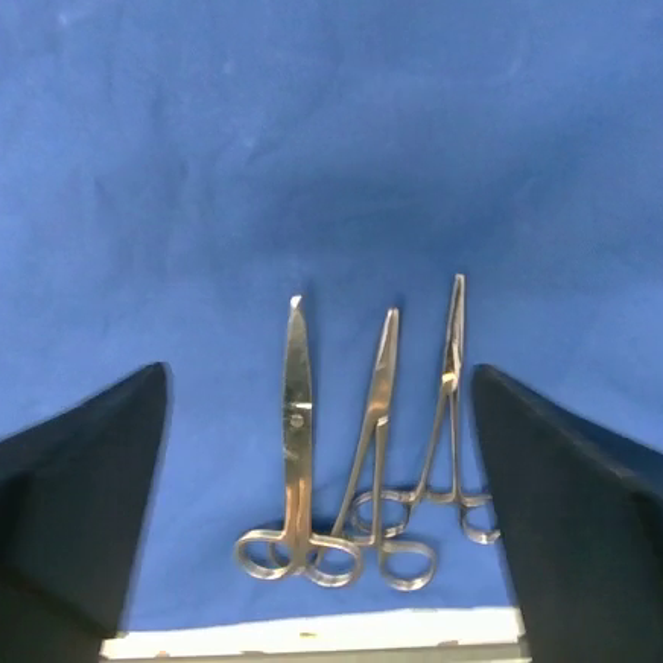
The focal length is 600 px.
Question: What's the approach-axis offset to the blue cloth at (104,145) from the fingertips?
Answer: About 6.3 centimeters.

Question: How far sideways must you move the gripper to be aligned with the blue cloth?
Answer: Left 6.2 centimeters.

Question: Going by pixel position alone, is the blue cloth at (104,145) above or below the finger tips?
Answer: Above.

